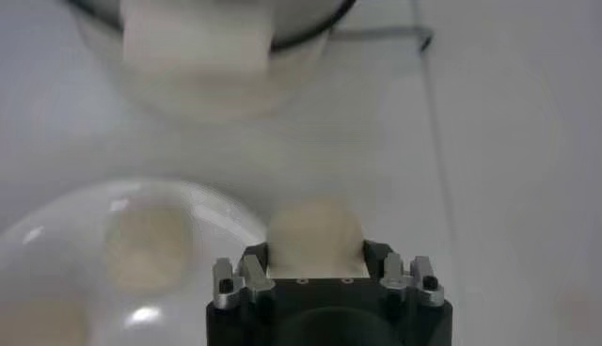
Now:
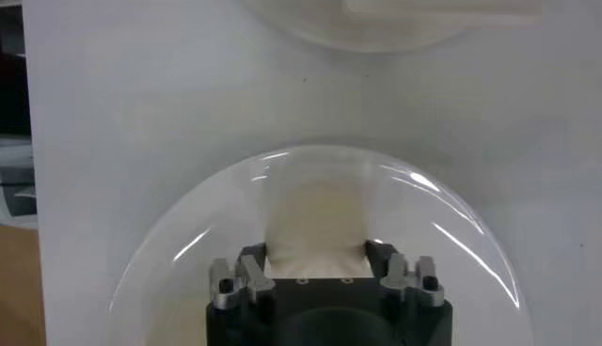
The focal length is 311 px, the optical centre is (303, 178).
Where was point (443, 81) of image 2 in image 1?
[255, 139]
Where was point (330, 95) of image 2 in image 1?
[172, 144]
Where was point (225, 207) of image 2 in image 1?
[71, 219]
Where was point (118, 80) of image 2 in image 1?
out of view
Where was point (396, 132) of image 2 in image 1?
[219, 172]
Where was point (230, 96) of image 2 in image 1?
[93, 139]
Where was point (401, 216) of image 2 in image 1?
[214, 229]
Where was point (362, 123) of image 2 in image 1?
[194, 164]
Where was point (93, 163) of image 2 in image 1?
out of view
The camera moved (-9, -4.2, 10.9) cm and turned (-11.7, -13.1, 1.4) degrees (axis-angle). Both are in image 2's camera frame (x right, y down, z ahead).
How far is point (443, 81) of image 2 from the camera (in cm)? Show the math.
Same point in image 1: (255, 139)
Lens distortion: small
Corrected for the turn = (255, 139) rotated by (11.7, 13.1, -1.4) degrees = (324, 73)
Parallax in x = 324 - 443 = -119 px
Pixels from centre = 324 - 303 = 21 px
Depth = (focal length × move right - pixels from centre × move ahead) / parallax = (311 × (-9) - 21 × 10.9) / (-119) = (-2799 - 228.9) / (-119) = -3027.9 / (-119) = 25.4 cm
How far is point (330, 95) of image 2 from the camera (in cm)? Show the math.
Same point in image 1: (172, 144)
Lens distortion: small
Corrected for the turn = (172, 144) rotated by (11.7, 13.1, -1.4) degrees = (245, 84)
Parallax in x = 245 - 330 = -85 px
Pixels from centre = 245 - 303 = -58 px
Depth = (focal length × move right - pixels from centre × move ahead) / parallax = (311 × (-9) - (-58) × 10.9) / (-85) = (-2799 - (-632.2)) / (-85) = -2166.8 / (-85) = 25.5 cm
